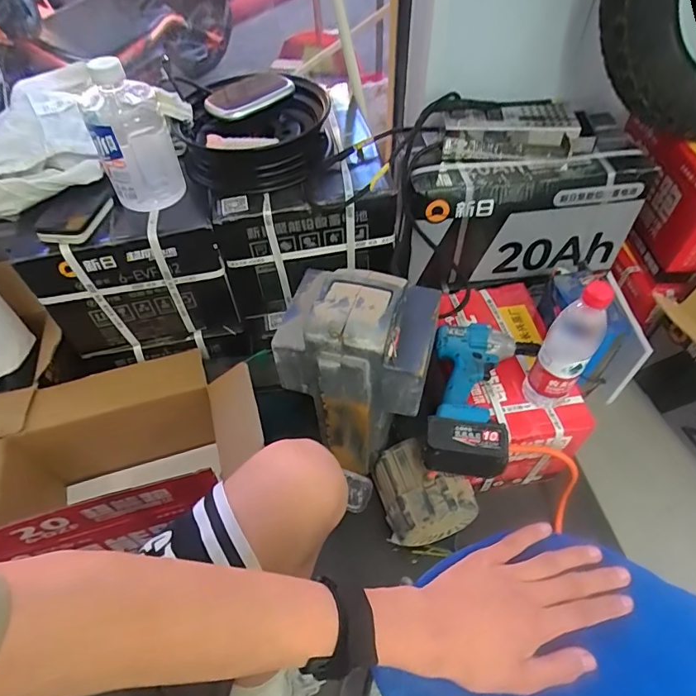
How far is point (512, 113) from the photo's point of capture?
2.643 feet

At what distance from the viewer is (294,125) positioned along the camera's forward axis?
0.80 metres

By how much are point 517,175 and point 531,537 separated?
0.61m

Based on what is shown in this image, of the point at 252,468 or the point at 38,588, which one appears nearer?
the point at 38,588

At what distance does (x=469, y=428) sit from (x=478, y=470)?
6.2 centimetres

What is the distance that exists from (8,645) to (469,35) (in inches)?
37.63

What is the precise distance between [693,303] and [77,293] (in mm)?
1045

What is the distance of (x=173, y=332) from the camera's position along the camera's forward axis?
80.9 centimetres

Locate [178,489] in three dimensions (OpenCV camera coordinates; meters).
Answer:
(-0.219, 0.184, 0.605)

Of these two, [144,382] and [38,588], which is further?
[144,382]

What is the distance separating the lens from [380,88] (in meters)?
1.83

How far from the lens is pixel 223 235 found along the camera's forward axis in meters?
0.71

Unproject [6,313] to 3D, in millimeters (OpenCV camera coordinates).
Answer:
(-531, -52, 737)

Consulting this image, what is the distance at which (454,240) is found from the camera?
2.758ft

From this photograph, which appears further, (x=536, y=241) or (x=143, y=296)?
(x=536, y=241)

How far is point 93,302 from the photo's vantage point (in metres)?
0.72

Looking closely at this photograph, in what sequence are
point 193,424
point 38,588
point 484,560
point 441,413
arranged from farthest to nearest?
point 193,424
point 441,413
point 484,560
point 38,588

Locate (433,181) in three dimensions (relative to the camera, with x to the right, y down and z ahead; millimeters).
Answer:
(142, -277, 806)

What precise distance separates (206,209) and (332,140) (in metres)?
0.24

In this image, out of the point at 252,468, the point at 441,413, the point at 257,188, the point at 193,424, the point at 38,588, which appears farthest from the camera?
the point at 193,424

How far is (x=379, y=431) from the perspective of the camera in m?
0.74

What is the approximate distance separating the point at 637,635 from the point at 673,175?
2.520ft

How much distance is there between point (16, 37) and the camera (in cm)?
100.5
